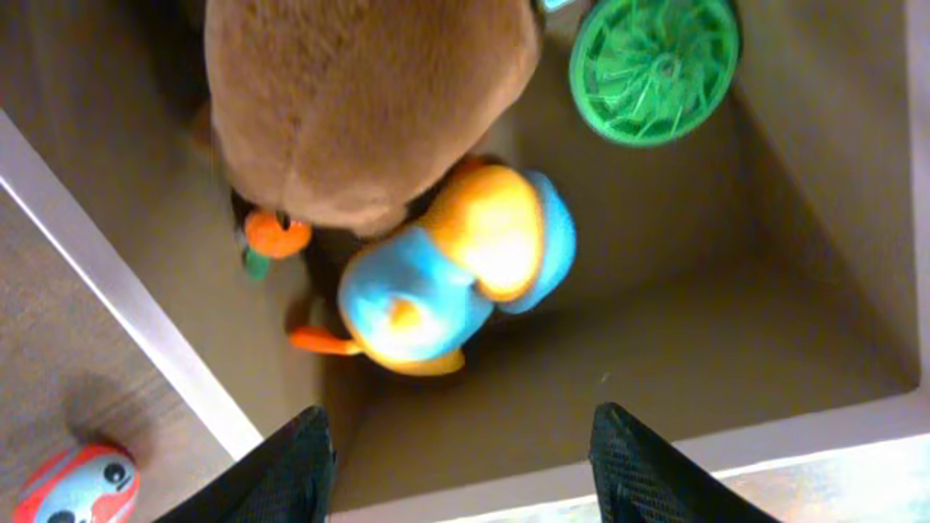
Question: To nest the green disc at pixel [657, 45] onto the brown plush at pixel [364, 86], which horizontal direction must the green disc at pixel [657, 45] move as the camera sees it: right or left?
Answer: left

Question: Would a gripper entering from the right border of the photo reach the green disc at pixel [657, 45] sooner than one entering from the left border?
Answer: yes

